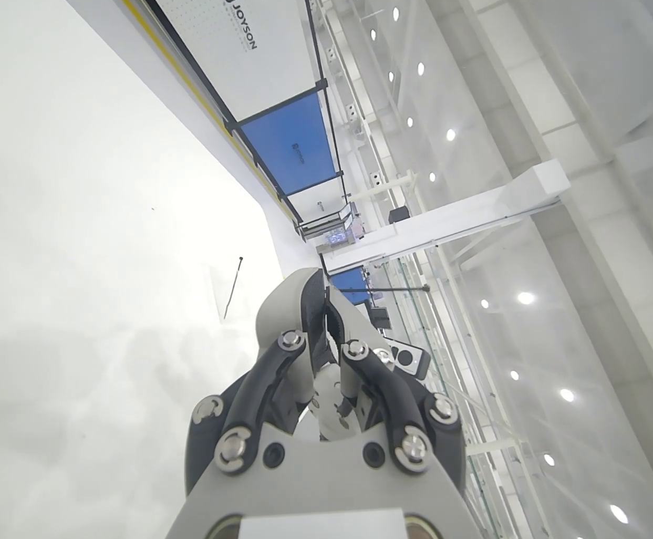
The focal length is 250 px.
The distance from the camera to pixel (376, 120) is 4.933 metres.
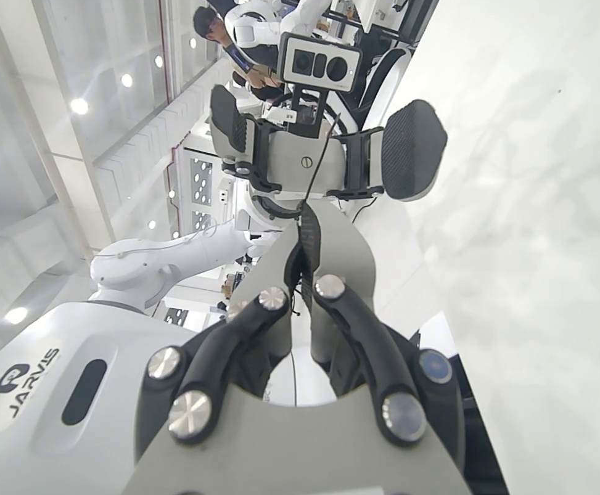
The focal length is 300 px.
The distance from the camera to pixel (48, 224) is 3.726 metres.
